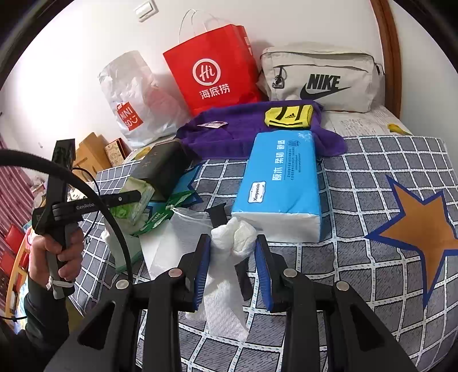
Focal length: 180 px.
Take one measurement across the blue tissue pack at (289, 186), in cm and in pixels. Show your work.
Real span ≈ 8.2 cm
Endpoints: (240, 186), (318, 186)
Span in pixels = 318 - 240 = 78 px
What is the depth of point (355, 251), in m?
0.145
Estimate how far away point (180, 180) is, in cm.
34.1
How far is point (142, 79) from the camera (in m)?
0.389
